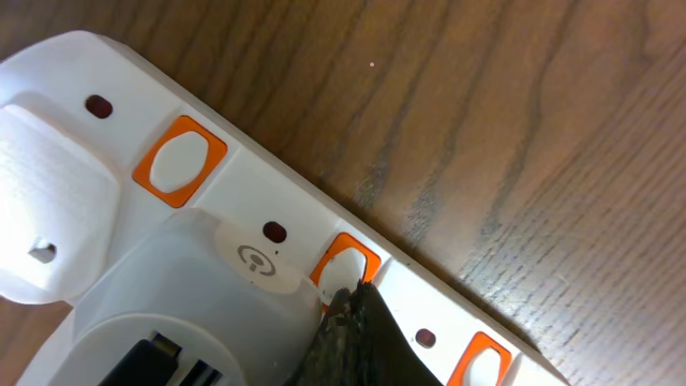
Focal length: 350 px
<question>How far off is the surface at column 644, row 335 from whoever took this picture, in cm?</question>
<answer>13.5cm</answer>
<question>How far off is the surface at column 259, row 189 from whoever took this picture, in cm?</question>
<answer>9.8cm</answer>
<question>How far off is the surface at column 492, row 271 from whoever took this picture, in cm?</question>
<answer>12.9cm</answer>
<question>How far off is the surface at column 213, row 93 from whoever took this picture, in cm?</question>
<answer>11.2cm</answer>
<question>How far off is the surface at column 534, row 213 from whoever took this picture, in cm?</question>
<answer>12.5cm</answer>
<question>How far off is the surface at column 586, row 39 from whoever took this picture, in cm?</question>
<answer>11.3cm</answer>
